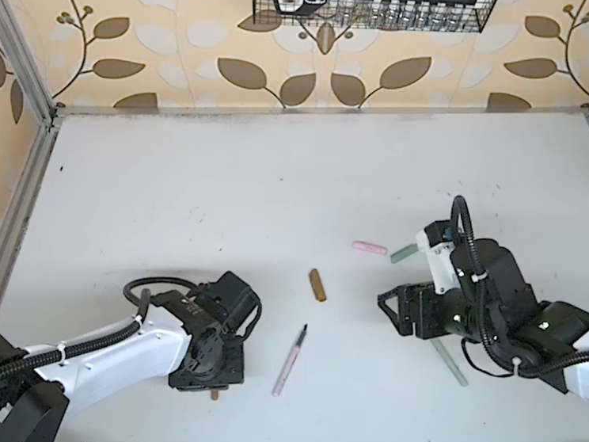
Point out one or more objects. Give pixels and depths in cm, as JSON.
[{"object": "brown pen cap", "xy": [319, 290], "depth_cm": 96.1}, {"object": "pink fountain pen", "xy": [289, 365], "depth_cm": 88.3}]
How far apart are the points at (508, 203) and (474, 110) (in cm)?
25.1
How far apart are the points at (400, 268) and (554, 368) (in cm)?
43.6
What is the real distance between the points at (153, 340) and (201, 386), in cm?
23.3
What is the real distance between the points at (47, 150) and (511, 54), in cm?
94.0
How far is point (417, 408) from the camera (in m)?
0.845
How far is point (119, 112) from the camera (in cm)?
124.4
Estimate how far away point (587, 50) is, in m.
1.132
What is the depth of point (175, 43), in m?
1.126
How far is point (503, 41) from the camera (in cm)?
112.4
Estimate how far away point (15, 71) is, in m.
1.158
